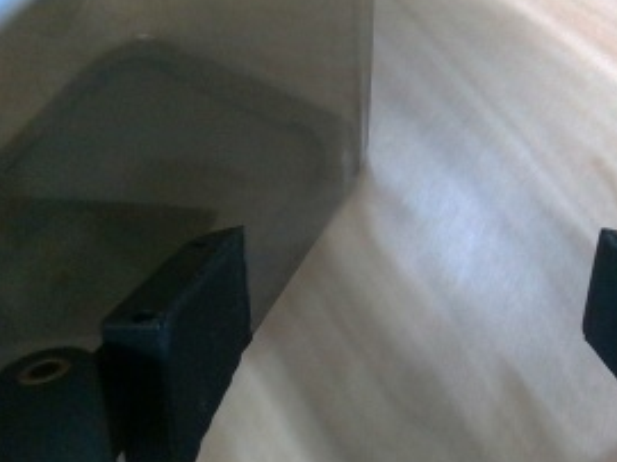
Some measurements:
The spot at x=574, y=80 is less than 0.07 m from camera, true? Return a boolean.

false

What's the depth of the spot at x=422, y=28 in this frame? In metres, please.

I'd say 0.190 m.

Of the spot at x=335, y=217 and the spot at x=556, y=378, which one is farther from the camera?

The spot at x=335, y=217 is further.

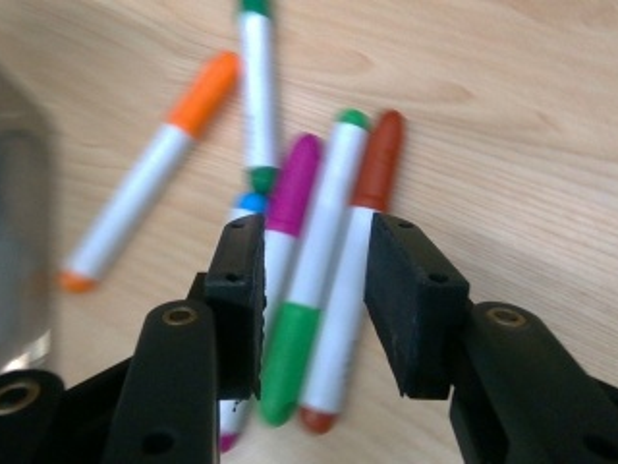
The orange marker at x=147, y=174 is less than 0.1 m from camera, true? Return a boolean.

false

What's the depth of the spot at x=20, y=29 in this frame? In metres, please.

I'd say 0.233 m.

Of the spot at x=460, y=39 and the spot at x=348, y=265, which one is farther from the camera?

The spot at x=460, y=39 is further.

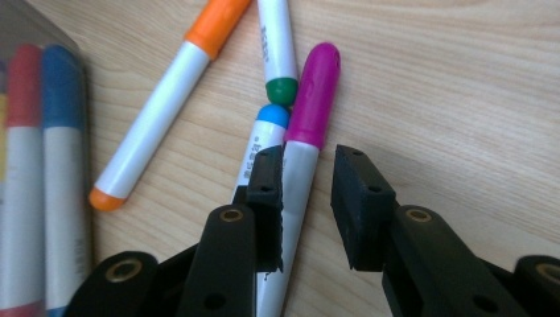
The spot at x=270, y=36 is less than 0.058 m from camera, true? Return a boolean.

false

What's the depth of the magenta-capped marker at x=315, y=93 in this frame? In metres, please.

I'd say 0.121 m.

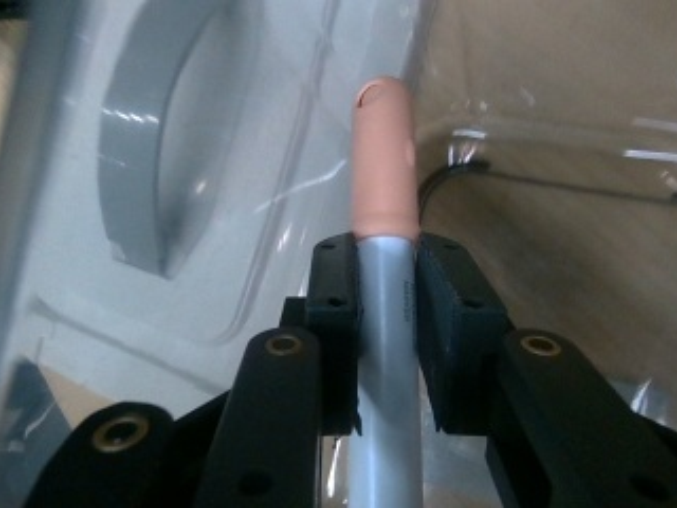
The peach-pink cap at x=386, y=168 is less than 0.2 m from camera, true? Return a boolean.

true

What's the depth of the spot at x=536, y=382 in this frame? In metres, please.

I'd say 0.063 m.

